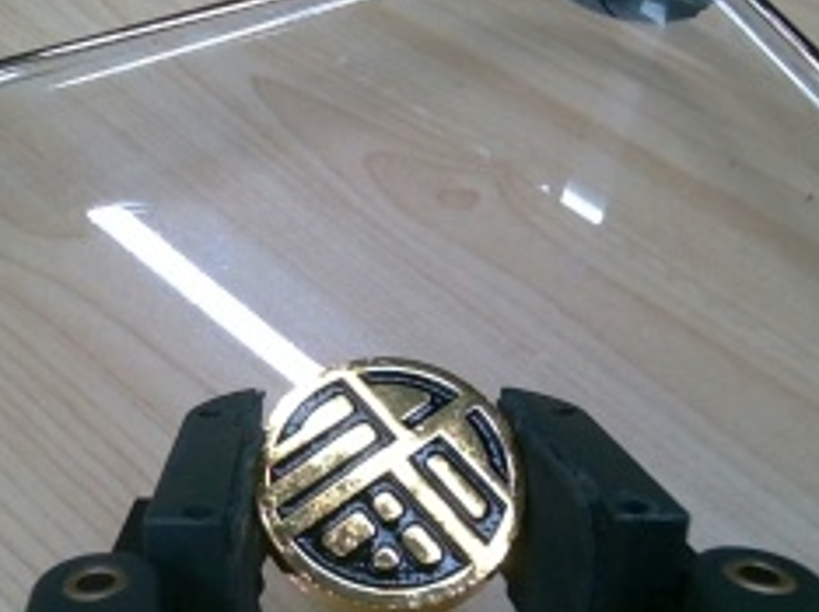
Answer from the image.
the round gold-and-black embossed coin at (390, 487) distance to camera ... 9.0 centimeters
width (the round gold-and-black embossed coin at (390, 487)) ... 3.0 centimeters
